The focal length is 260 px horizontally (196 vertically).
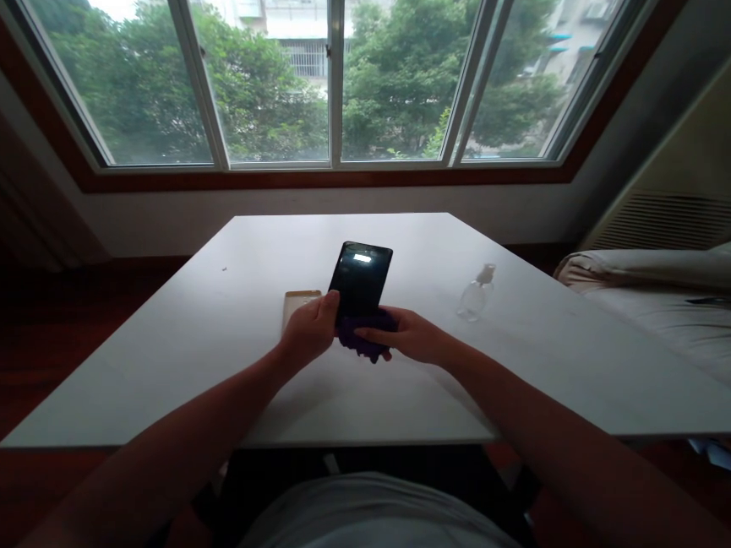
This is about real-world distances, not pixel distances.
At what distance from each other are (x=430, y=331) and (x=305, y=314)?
0.520 ft

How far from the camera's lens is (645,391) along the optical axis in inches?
18.34

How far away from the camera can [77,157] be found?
1280mm

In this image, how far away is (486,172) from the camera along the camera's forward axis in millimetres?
2019

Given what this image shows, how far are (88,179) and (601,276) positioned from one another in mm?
2955

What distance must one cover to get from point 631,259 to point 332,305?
159.5 cm

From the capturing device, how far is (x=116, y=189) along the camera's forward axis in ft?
4.907

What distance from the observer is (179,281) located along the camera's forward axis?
0.568 m

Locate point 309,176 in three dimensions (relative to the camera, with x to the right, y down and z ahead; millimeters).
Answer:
(-392, -894, 1770)

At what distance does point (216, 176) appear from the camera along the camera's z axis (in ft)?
5.113

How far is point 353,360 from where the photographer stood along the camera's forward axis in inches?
16.21

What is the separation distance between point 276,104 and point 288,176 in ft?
22.004

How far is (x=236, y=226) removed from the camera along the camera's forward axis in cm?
96.7

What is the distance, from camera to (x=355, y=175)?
1.867 meters

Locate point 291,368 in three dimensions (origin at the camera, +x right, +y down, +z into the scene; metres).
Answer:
(-0.090, 0.152, 0.310)

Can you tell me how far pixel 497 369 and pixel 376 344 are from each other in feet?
0.456

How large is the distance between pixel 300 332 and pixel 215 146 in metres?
1.721

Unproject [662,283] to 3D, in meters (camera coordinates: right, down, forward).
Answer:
(1.225, 0.050, 1.311)
